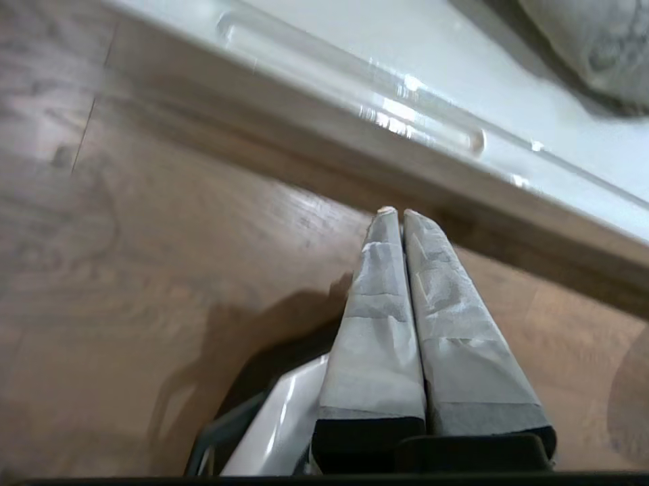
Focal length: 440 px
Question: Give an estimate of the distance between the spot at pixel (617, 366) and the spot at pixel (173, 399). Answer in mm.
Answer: 1058

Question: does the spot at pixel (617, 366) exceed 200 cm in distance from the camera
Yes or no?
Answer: No

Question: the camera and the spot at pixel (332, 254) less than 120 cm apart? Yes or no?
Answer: Yes

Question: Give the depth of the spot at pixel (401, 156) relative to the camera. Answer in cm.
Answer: 84.2

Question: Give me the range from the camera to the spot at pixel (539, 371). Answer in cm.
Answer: 101.1

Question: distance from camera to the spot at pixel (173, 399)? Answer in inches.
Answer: 33.1

